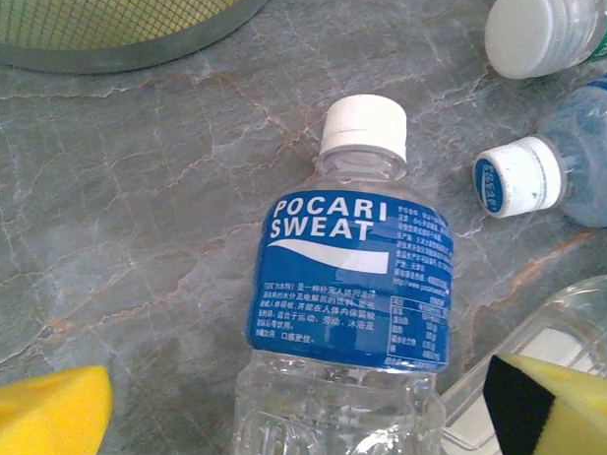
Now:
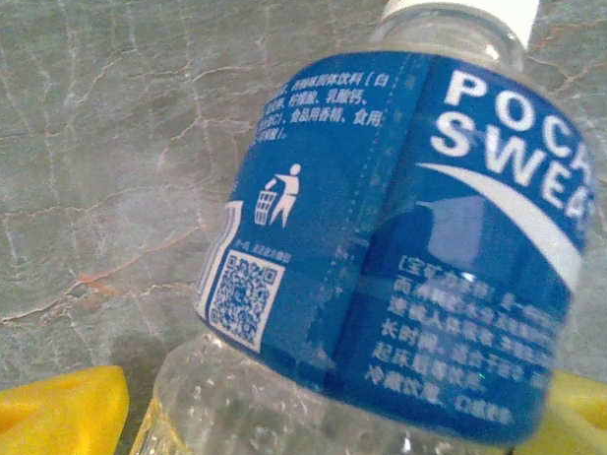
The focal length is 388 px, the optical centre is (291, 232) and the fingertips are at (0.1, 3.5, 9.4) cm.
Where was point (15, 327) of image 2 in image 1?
out of view
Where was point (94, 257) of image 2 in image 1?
[55, 305]
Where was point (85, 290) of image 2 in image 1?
[51, 331]
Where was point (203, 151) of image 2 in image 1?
[126, 215]
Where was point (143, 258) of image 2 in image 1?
[93, 298]
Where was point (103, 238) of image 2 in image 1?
[60, 290]
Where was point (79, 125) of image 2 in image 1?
[28, 212]
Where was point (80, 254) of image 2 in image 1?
[43, 306]
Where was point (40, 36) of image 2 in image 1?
out of view
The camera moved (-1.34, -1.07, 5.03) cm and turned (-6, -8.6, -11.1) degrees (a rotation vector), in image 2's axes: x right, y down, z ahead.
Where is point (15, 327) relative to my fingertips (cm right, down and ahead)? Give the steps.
Same point in image 1: out of view, so can't triangulate
Depth by eye ≈ 10.7 cm
Right of the camera = (x - centre x) · depth / focal length = (15 - 291) · 10.7 / 388 = -7.6 cm
Down from the camera = (y - centre y) · depth / focal length = (327 - 232) · 10.7 / 388 = 2.6 cm
From the fingertips = (right, down, depth) - fingertips = (-7.6, 2.6, 10.7) - (0.1, 3.5, 9.4) = (-7.7, -0.9, 1.3) cm
Would the fingertips close on that exact spot? no
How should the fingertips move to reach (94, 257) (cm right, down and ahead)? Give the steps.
Same point in image 1: (55, 305)
Lens distortion: small
Without the rotation = (55, 305) rotated by (6, 8.6, 11.1) degrees = (125, 223)
Parallax in y = 223 - 257 = -34 px
Pixels from centre = 223 - 232 = -9 px
Depth = (focal length · move down - pixels from centre · move ahead) / parallax = (388 · (-1.07) - (-9) · 5.03) / (-34) = (-415.16 - (-45.27)) / (-34) = -369.89 / (-34) = 10.9 cm
Right of the camera = (x - centre x) · depth / focal length = (94 - 291) · 10.9 / 388 = -5.5 cm
Down from the camera = (y - centre y) · depth / focal length = (257 - 232) · 10.9 / 388 = 0.7 cm
From the fingertips = (right, down, depth) - fingertips = (-5.5, 0.7, 10.9) - (0.1, 3.5, 9.4) = (-5.6, -2.8, 1.5) cm
Would the fingertips close on that exact spot? no
